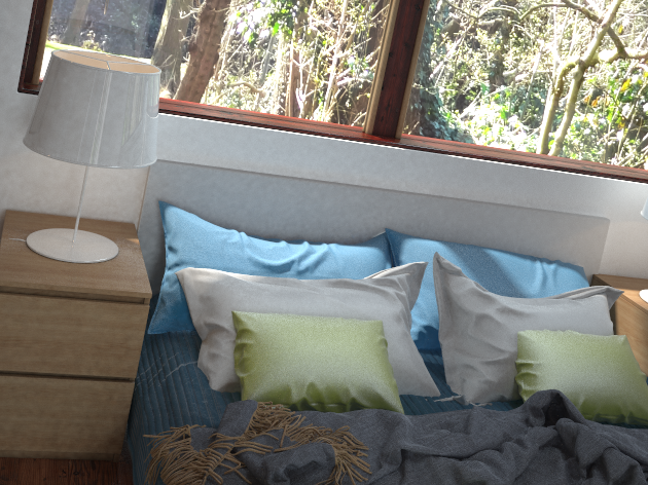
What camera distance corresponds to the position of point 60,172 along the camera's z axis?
3.06 meters

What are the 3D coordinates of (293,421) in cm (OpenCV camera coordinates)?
(-8, 44, 244)

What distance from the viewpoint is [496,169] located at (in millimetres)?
3536

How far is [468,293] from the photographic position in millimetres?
3066

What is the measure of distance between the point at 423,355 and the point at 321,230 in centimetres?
57

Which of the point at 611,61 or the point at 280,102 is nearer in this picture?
the point at 280,102

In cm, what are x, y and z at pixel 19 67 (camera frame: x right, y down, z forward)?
(-101, -57, 290)

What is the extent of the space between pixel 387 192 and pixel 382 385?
36.5 inches

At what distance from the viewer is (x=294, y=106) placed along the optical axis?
3.36m

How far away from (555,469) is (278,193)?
135 centimetres

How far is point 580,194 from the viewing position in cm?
369

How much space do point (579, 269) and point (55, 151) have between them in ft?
6.90

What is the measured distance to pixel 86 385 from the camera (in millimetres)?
2661

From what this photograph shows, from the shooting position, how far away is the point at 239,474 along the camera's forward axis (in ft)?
7.36

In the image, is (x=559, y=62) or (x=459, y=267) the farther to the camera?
(x=559, y=62)

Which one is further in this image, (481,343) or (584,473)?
(481,343)

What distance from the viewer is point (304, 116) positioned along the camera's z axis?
3387mm

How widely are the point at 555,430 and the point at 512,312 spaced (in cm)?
60

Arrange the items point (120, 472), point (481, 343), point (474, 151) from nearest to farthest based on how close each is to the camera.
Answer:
point (120, 472)
point (481, 343)
point (474, 151)

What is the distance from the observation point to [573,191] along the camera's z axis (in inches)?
145

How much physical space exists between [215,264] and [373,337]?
1.88 feet

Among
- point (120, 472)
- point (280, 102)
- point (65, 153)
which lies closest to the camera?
point (65, 153)

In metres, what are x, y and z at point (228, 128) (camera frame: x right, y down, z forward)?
(-0.34, -0.40, 3.17)
